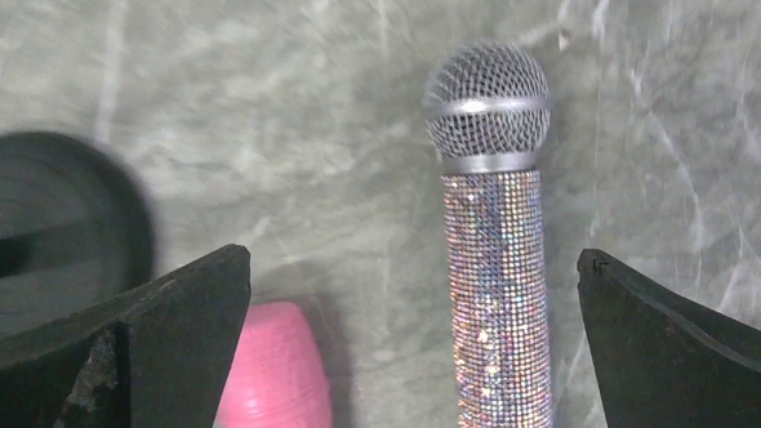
**Question:** As a shutter curtain closes across the frame starting from the left, which is hidden last, the pink microphone located at (x=270, y=405) or the glitter microphone located at (x=498, y=321)?
**Answer:** the glitter microphone

**Question:** To carry something from the pink microphone located at (x=270, y=405) over to the glitter microphone located at (x=498, y=321), which direction in the camera image does the arm travel, right or left?
**Answer:** right

**Question:** Sweeping upward from the bottom border of the picture, would the pink microphone located at (x=270, y=405) be reached after the glitter microphone located at (x=498, y=321)?
**Answer:** no

